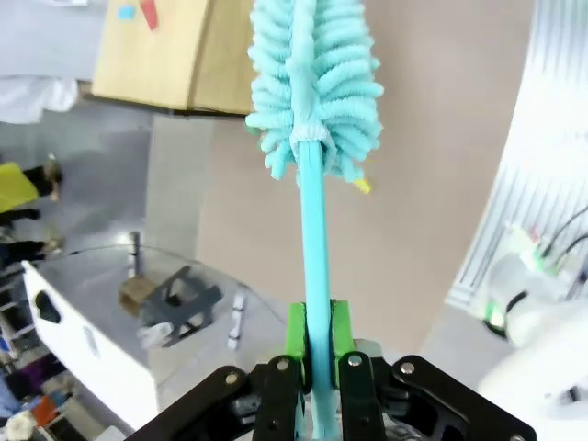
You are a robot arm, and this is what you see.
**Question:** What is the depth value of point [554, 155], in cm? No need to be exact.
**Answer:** 58 cm

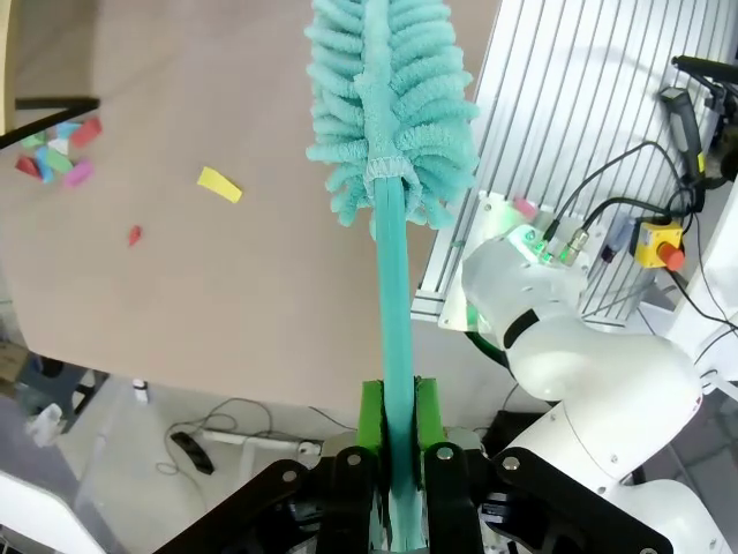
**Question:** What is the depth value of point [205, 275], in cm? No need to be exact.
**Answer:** 48 cm

